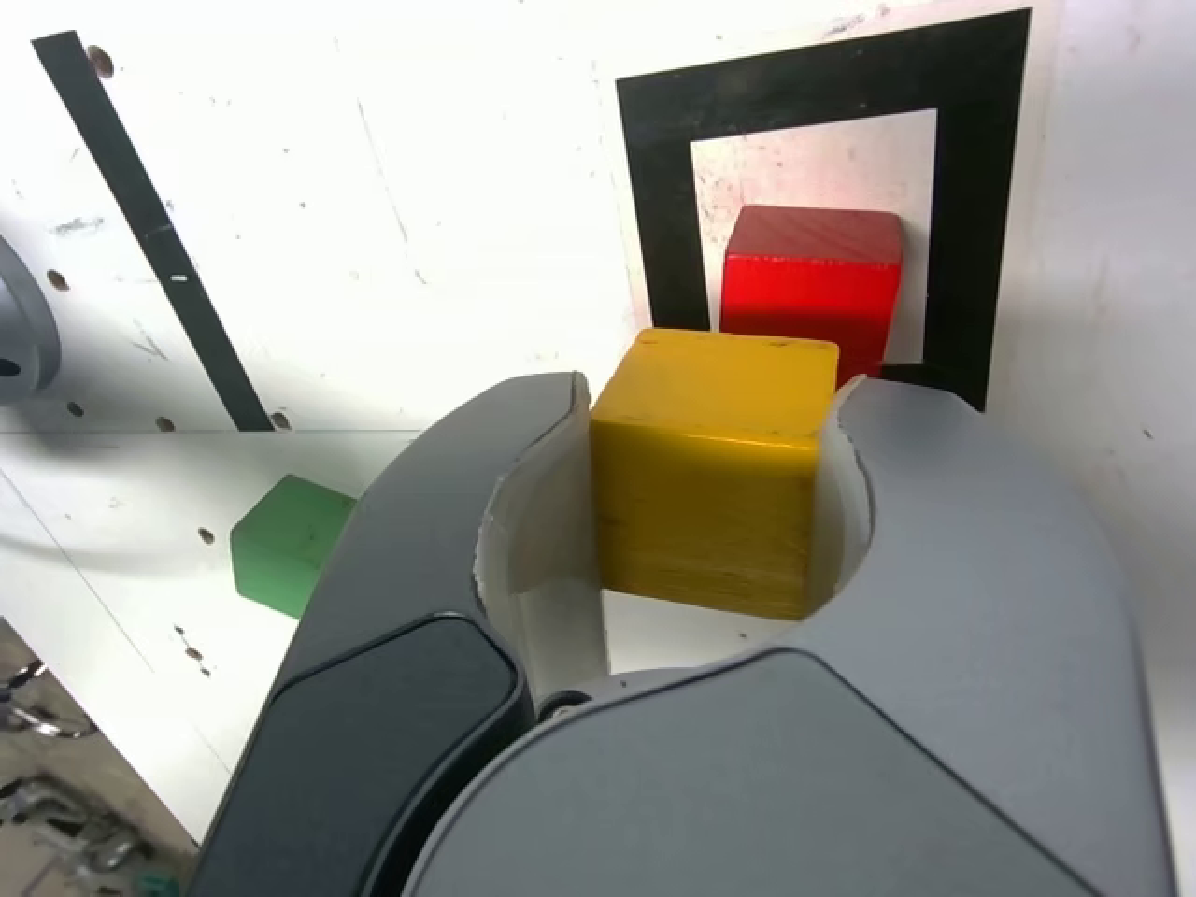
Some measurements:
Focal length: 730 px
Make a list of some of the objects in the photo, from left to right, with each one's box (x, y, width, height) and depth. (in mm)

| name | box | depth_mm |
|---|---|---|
| green block | [230, 475, 125, 144] | 289 |
| red wooden block | [719, 206, 184, 179] | 168 |

